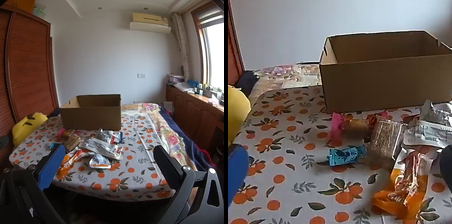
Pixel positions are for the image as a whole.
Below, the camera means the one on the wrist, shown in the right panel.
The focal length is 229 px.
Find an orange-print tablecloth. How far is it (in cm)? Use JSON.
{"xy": [287, 191], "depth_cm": 31.8}
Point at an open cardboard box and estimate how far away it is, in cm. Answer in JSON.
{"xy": [388, 72], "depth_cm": 47.2}
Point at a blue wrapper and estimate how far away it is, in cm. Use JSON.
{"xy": [347, 156], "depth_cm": 36.9}
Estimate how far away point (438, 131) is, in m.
0.385
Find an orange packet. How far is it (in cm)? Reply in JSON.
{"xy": [402, 191], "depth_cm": 28.1}
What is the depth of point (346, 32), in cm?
225.1
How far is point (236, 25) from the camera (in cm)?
215.0
